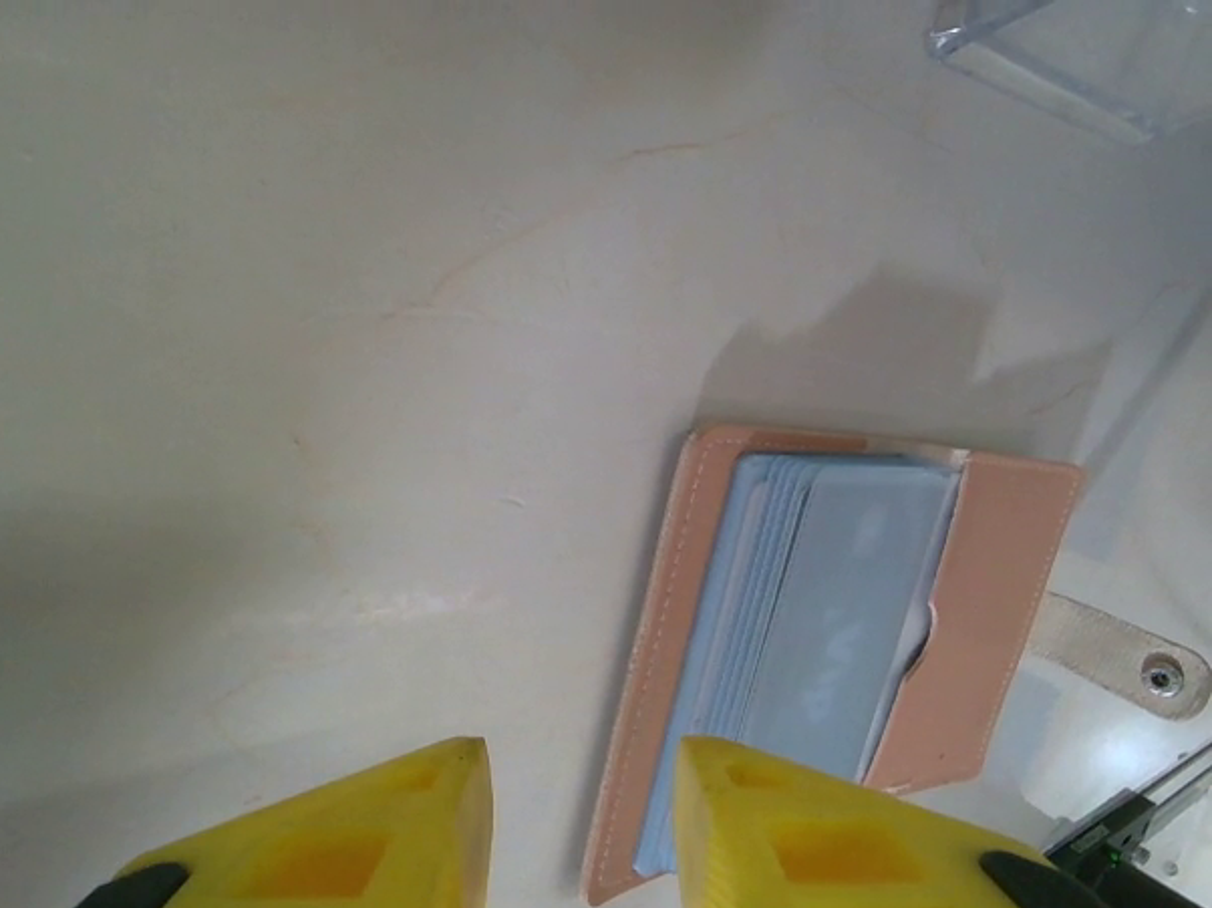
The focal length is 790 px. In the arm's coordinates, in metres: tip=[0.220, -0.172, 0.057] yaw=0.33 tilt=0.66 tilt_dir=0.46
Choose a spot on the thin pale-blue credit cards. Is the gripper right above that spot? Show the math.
Thin pale-blue credit cards: pixel (828, 604)
Where the gripper would land: (420, 632)
Gap right in the image ≈ 0.088 m
Gap up in the image ≈ -0.021 m, ignoring height (the point only appears above the landing spot because of the viewpoint)
Image right, in the arm's axes = (cos(yaw), sin(yaw)) = (cos(0.33), sin(0.33)) = (0.946, 0.324)
Image up, in the arm's axes = (-sin(yaw), cos(yaw)) = (-0.324, 0.946)
Move = gap right × image right + gap up × image up = 0.088 × (0.946, 0.324) + (-0.021) × (-0.324, 0.946) = (0.090, 0.009) m
Target = tip + move = (0.220, -0.172) + (0.090, 0.009) = (0.310, -0.163) m
Distance to move = √(0.090² + 0.009²) = 0.090 m
Lined up (within 0.02 m)? 0.090 ≥ 0.02, so no
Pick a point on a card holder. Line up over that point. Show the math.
Card holder: pixel (983, 625)
Where the gripper would land: (420, 632)
Gap right in the image ≈ 0.168 m
Gap up in the image ≈ -0.056 m
Image right, in the arm's axes = (cos(yaw), sin(yaw)) = (cos(0.33), sin(0.33)) = (0.946, 0.324)
Image up, in the arm's axes = (-sin(yaw), cos(yaw)) = (-0.324, 0.946)
Move = gap right × image right + gap up × image up = 0.168 × (0.946, 0.324) + (-0.056) × (-0.324, 0.946) = (0.177, 0.001) m
Target = tip + move = (0.220, -0.172) + (0.177, 0.001) = (0.397, -0.171) m
Distance to move = √(0.177² + 0.001²) = 0.177 m
Lined up before the move (within 0.02 m)? 0.177 ≥ 0.02, so no
